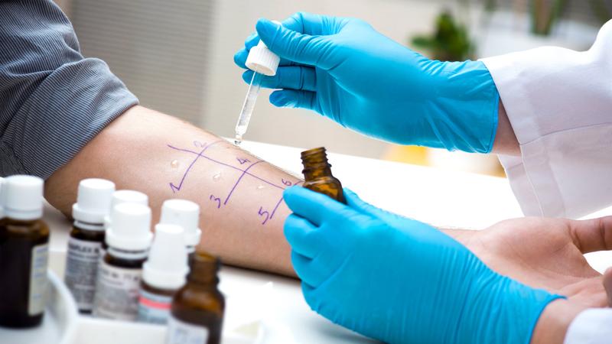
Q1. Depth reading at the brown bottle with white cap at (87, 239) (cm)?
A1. 54.3 cm

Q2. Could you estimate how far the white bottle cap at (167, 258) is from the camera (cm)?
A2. 51.1 cm

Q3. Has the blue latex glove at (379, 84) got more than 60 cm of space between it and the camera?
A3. yes

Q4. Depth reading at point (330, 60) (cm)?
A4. 76.4 cm

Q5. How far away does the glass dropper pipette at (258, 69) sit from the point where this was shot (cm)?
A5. 76.0 cm

